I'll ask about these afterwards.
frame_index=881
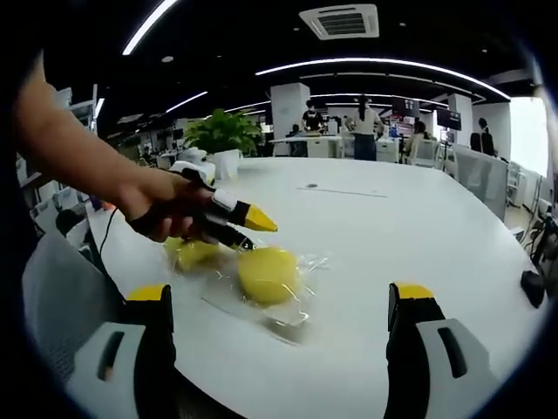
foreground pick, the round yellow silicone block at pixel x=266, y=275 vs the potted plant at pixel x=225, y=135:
the round yellow silicone block
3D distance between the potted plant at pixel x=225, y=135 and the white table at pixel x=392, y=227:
71 cm
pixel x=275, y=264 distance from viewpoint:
22 cm
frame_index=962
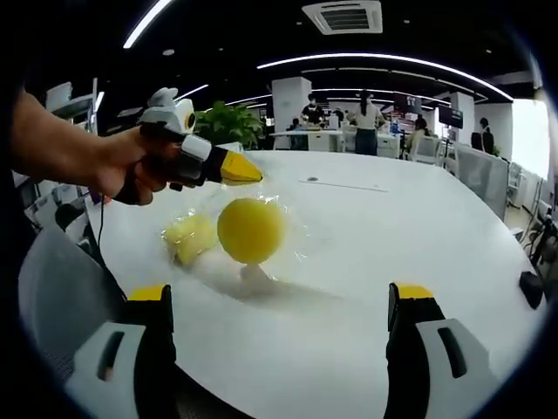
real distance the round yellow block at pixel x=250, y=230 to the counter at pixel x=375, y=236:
24 cm
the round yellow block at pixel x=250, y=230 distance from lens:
20 cm
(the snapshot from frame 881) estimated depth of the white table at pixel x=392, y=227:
34 cm
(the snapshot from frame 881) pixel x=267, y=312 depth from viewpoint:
20 cm
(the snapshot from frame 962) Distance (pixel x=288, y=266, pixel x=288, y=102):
584 cm
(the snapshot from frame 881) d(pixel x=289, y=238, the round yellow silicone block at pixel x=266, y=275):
14 cm
